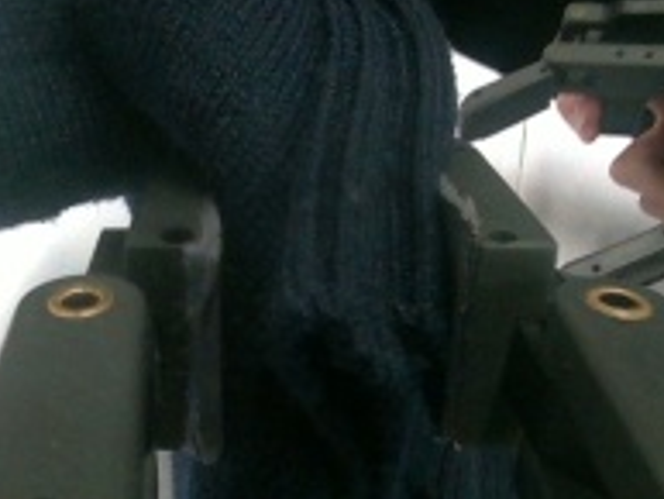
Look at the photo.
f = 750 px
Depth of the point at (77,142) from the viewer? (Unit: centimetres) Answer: In this image, the depth of the point at (77,142) is roughly 10.5 centimetres.
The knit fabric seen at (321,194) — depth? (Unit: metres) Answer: The depth of the knit fabric seen at (321,194) is 0.096 metres.
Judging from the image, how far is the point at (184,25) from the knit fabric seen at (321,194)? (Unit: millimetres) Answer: The segment joining the point at (184,25) and the knit fabric seen at (321,194) has a length of 28 millimetres.
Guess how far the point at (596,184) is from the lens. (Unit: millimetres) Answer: The point at (596,184) is at a depth of 422 millimetres.
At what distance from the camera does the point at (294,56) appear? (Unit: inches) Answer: The point at (294,56) is at a depth of 4.0 inches.
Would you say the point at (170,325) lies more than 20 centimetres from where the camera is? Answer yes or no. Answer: No
